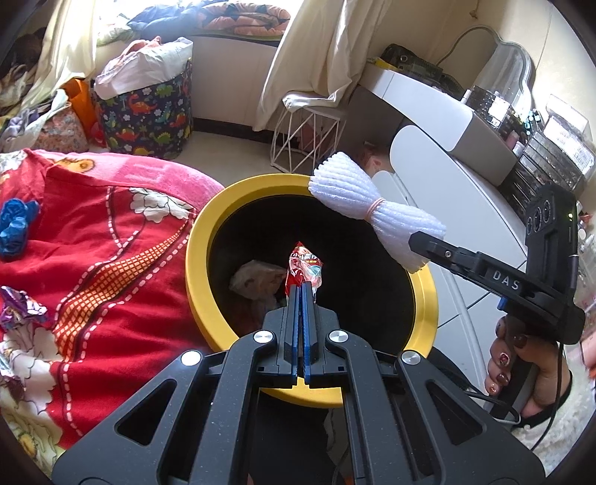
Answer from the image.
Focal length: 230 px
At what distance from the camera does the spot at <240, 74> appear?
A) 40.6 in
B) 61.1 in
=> A
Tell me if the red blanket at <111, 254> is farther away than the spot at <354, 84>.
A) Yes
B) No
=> B
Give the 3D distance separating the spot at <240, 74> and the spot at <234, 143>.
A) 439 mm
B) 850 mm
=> A
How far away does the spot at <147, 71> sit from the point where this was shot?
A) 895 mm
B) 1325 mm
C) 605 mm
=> C
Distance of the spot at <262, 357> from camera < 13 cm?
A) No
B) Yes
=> B
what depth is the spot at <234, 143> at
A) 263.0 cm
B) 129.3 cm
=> B
